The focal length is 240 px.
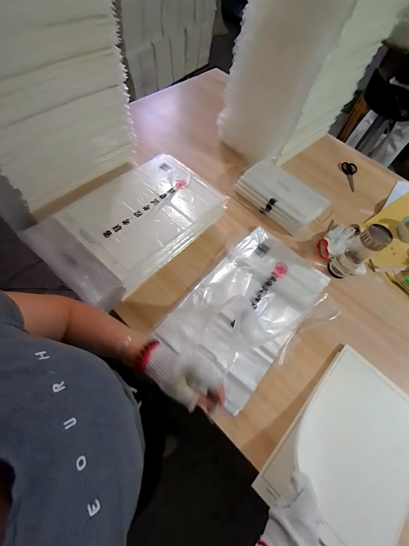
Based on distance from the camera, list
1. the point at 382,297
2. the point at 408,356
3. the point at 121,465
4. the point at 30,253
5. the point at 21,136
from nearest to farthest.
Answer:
1. the point at 121,465
2. the point at 21,136
3. the point at 408,356
4. the point at 382,297
5. the point at 30,253

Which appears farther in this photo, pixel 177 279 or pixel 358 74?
pixel 358 74

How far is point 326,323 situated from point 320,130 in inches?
33.64

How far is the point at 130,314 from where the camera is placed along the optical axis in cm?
63.9

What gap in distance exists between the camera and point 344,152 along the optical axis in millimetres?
1056

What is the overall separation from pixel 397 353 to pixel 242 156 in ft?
2.882

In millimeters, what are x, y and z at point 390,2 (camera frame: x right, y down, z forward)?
(477, -692, 619)

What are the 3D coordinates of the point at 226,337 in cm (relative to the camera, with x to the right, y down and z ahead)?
(5.5, 16.4, 61.3)

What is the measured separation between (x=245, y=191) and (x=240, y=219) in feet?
0.387

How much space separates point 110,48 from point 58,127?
0.233m

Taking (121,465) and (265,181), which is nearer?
(121,465)

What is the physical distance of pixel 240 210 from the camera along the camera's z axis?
85.6cm

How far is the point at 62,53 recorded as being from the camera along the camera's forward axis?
0.522 meters

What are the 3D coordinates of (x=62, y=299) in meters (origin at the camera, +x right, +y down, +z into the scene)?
(-0.234, 0.044, 0.397)

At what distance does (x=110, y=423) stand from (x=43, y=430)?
0.076m

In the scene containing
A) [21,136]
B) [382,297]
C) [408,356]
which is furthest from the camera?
[382,297]

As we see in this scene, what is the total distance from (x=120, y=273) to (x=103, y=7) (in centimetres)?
58.3

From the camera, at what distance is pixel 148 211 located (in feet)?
2.151

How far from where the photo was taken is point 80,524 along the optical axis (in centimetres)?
20.4

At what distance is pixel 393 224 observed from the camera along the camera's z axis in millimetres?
855

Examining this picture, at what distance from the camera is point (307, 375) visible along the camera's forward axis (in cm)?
61.4

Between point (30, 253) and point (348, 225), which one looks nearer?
point (348, 225)

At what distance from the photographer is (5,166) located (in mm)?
624
